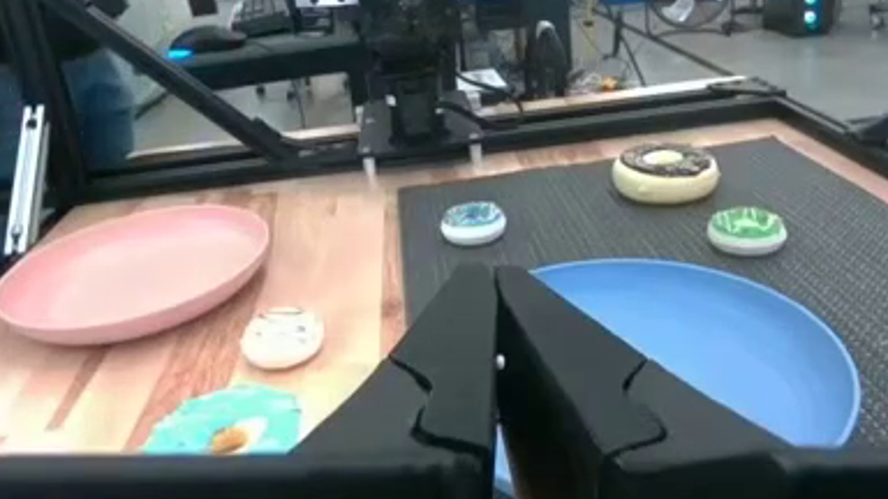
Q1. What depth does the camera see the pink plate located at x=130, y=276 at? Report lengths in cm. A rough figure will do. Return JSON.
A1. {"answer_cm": 57}

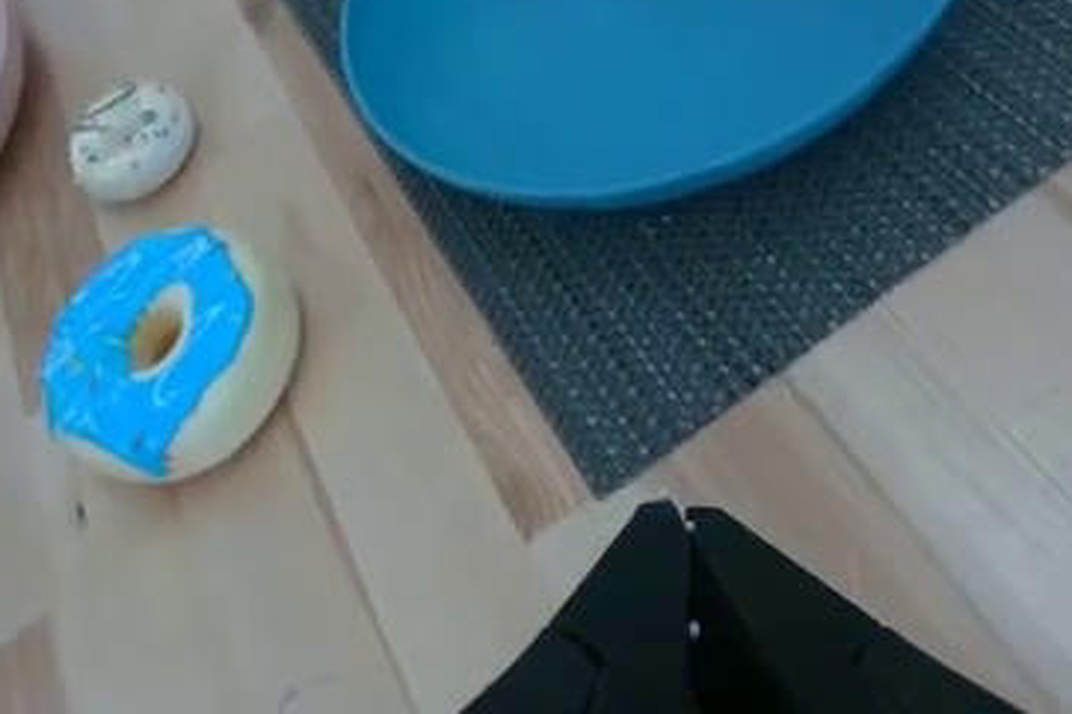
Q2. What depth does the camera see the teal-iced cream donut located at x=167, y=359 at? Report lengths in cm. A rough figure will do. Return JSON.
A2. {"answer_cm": 28}

